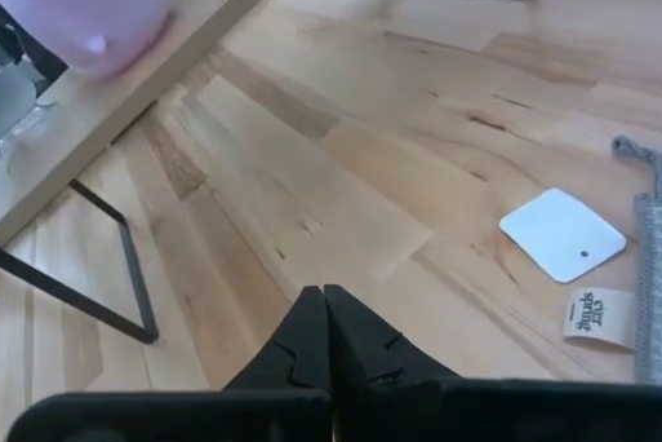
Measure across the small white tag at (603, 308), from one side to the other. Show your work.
True size ≈ 2.2 cm
Opposite edges: (598, 339), (607, 290)
Apparent size = √((607 − 598)² + (339 − 290)²) = 50 px
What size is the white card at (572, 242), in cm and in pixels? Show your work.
True size ≈ 4.8 cm
Opposite edges: (530, 200), (596, 266)
Apparent size = √((596 − 530)² + (266 − 200)²) = 93 px
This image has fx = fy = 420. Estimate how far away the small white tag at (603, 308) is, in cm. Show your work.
Depth = focal length × true size ÷ apparent size = 420 × 2.2 ÷ 50 = 18.5 cm
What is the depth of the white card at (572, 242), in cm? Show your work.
Depth = focal length × true size ÷ apparent size = 420 × 4.8 ÷ 93 = 21.7 cm
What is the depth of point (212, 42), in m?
0.244
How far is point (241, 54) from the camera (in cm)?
56.0
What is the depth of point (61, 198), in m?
0.642
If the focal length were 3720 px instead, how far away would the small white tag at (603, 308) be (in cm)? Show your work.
Depth = focal length × true size ÷ apparent size = 3720 × 2.2 ÷ 50 = 163.7 cm
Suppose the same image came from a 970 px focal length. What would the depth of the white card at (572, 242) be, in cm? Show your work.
Depth = focal length × true size ÷ apparent size = 970 × 4.8 ÷ 93 = 50.1 cm
